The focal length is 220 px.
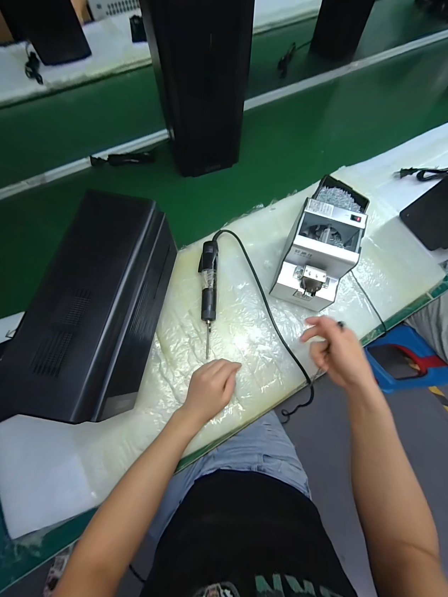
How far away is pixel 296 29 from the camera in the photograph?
3.305 ft

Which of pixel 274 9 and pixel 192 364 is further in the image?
pixel 274 9

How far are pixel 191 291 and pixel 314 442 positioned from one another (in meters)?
0.608

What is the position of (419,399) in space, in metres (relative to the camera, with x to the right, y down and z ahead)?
(1.086, 0.561, 1.209)

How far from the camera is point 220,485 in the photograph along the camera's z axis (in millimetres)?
411

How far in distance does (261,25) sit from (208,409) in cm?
160.1

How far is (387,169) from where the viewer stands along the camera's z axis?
0.683 m

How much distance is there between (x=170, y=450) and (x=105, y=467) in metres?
0.151

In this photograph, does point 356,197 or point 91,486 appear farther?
point 356,197

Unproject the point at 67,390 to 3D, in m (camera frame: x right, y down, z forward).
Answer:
(-0.199, 0.118, 0.278)

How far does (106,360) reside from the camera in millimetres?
308

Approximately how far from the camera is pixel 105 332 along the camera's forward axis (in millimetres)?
305

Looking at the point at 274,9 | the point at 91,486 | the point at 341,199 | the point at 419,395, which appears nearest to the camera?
the point at 91,486

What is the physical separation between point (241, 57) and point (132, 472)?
83.7cm

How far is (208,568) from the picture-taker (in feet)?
0.914

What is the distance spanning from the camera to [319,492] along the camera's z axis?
623 mm

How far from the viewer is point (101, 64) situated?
859 mm

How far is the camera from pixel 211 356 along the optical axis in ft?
1.569

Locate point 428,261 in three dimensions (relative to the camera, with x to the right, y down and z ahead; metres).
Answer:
(0.532, -0.096, 0.566)

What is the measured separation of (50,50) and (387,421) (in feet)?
4.887

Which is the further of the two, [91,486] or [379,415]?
[91,486]

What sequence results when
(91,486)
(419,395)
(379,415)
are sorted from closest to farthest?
1. (379,415)
2. (91,486)
3. (419,395)

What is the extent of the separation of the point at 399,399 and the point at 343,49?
1768 mm
